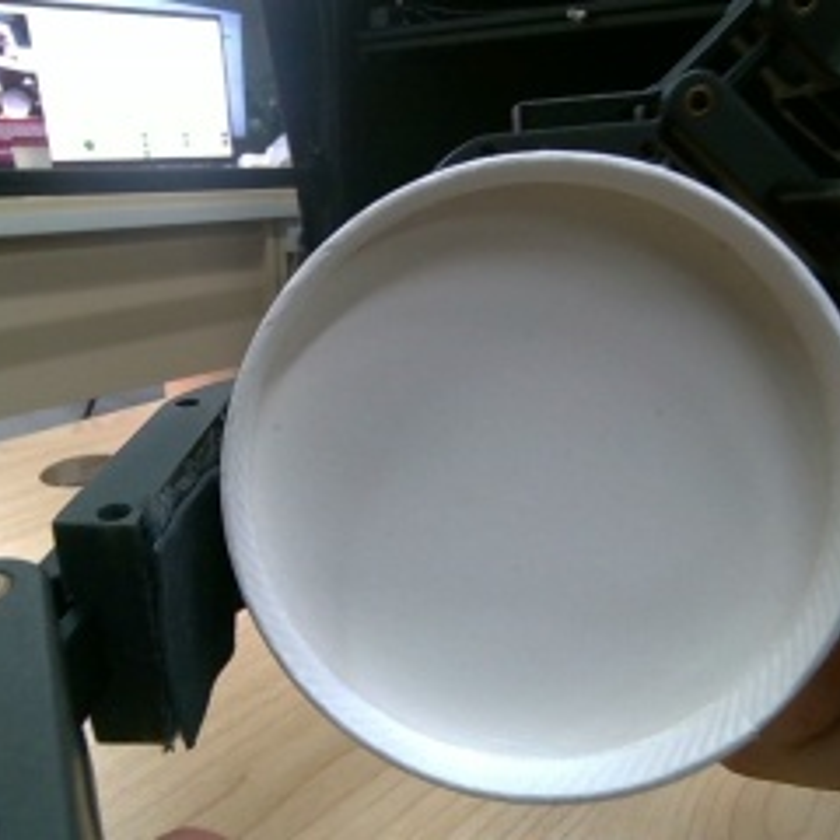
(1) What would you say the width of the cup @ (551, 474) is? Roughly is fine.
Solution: 3 inches
